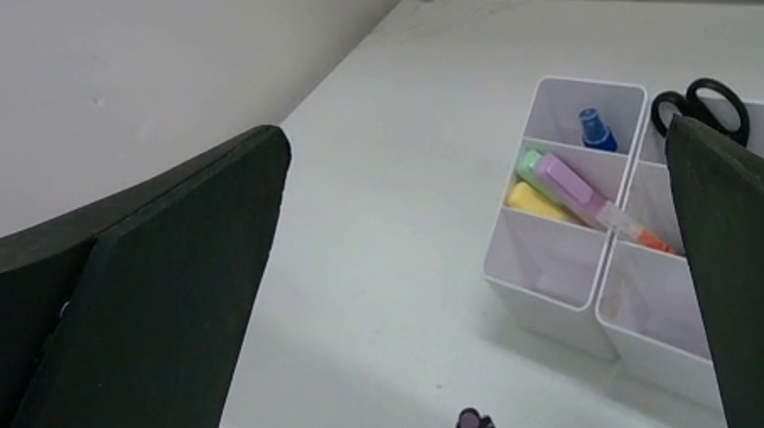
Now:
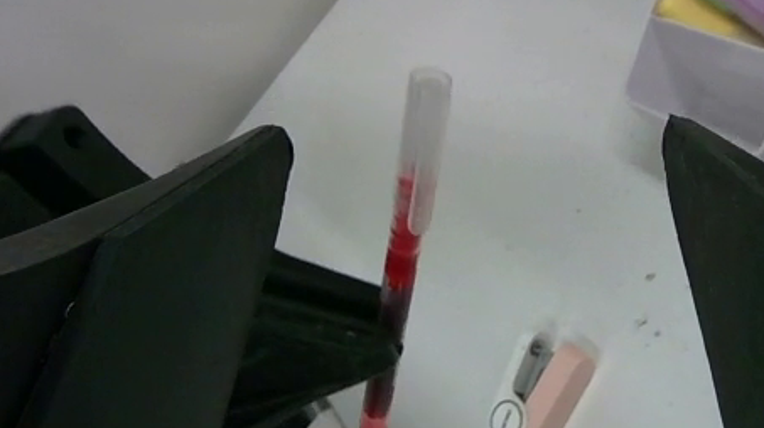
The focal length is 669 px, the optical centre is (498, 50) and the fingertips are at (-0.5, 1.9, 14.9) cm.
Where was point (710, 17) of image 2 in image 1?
[546, 207]
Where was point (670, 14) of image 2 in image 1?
[516, 205]
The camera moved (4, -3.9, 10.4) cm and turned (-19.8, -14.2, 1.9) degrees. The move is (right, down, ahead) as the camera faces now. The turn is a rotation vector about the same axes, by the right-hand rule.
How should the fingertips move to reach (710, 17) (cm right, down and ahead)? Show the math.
Match in image 1: (546, 207)
Lens distortion: small
Corrected for the turn = (546, 207) rotated by (19.8, 14.2, -1.9) degrees = (720, -31)
Disparity in y = -31 - 17 = -48 px
Pixels from centre = -31 - 50 = -81 px
Depth = (focal length * move down - pixels from centre * move ahead) / disparity = (669 * (-3.9) - (-81) * 10.4) / (-48) = (-2609.1 - (-842.4)) / (-48) = -1766.7 / (-48) = 36.8 cm
Right of the camera = (x - centre x) * depth / focal length = (710 - 498) * 36.8 / 669 = 11.7 cm
Down from the camera = (y - centre y) * depth / focal length = (17 - 50) * 36.8 / 669 = -1.8 cm
Offset = (right, down, depth) - fingertips = (11.7, -1.8, 36.8) - (-0.5, 1.9, 14.9) = (12.2, -3.7, 21.9) cm
Between the fingers? no
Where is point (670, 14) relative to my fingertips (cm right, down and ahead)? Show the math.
Match in image 1: (516, 205)
Lens distortion: small
Corrected for the turn = (516, 205) rotated by (19.8, 14.2, -1.9) degrees = (688, -33)
Disparity in y = -33 - 14 = -47 px
Pixels from centre = -33 - 50 = -83 px
Depth = (focal length * move down - pixels from centre * move ahead) / disparity = (669 * (-3.9) - (-83) * 10.4) / (-47) = (-2609.1 - (-863.2)) / (-47) = -1745.9 / (-47) = 37.1 cm
Right of the camera = (x - centre x) * depth / focal length = (670 - 498) * 37.1 / 669 = 9.5 cm
Down from the camera = (y - centre y) * depth / focal length = (14 - 50) * 37.1 / 669 = -2.0 cm
Offset = (right, down, depth) - fingertips = (9.5, -2.0, 37.1) - (-0.5, 1.9, 14.9) = (10.0, -3.9, 22.2) cm
Between the fingers? no
